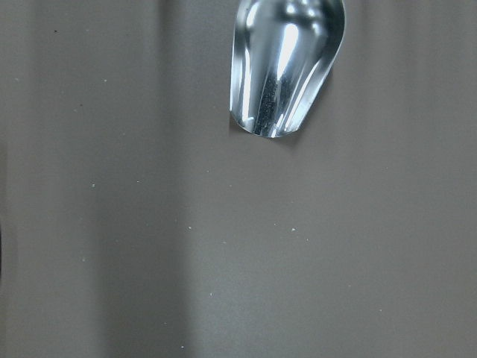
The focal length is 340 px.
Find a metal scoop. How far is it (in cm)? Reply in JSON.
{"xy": [287, 40], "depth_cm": 31.7}
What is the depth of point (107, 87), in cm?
33.9
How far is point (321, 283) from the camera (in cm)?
34.7
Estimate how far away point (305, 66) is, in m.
0.317
